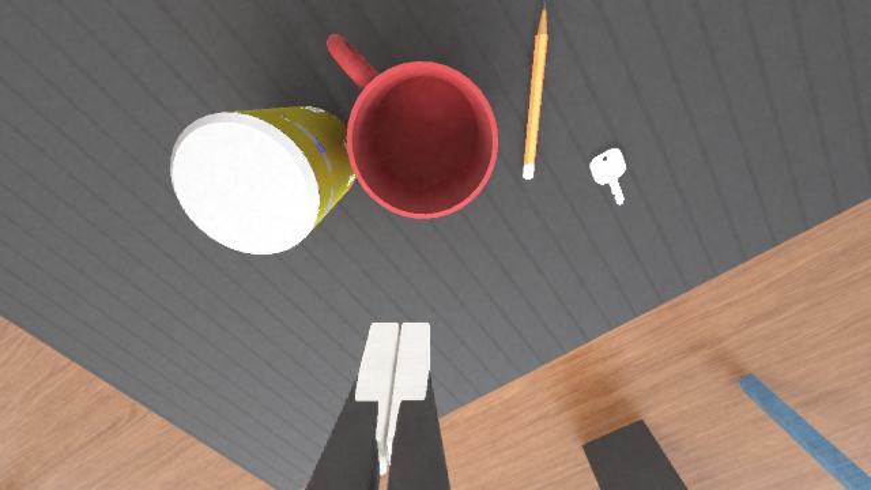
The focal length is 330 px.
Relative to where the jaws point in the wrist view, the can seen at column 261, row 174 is 38 millimetres up.
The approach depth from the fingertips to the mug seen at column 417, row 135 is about 180 millimetres.
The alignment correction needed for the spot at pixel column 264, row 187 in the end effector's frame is 73 millimetres to the left and 32 millimetres up.
